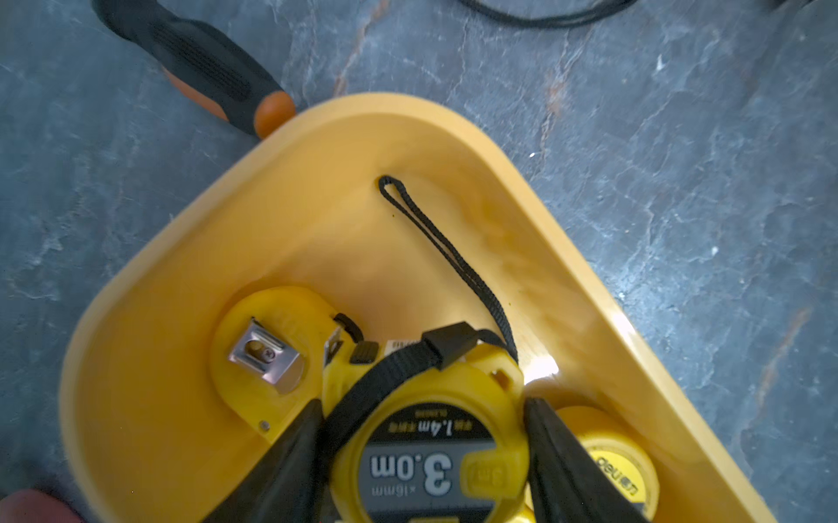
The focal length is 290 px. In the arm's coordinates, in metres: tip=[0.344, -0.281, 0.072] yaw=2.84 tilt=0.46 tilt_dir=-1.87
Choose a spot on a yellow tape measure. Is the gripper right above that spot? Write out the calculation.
Yellow tape measure: at (431, 456)
Where the gripper would land: (423, 418)
Gap right in the picture ~ 0.002 m
Gap up in the picture ~ 0.003 m
Picture right, in the arm's axes = (cos(yaw), sin(yaw)) = (cos(2.84), sin(2.84)) = (-0.955, 0.297)
Picture up, in the arm's axes = (-sin(yaw), cos(yaw)) = (-0.297, -0.955)
Move = gap right * picture right + gap up * picture up = 0.002 * (-0.955, 0.297) + 0.003 * (-0.297, -0.955) = (-0.003, -0.002) m
Goal = tip + move = (0.344, -0.281) + (-0.003, -0.002) = (0.341, -0.283) m
Length of the move = sqrt((-0.003)**2 + (-0.002)**2) = 0.004 m
Lined up (within 0.02 m)? 0.004 < 0.02, so yes
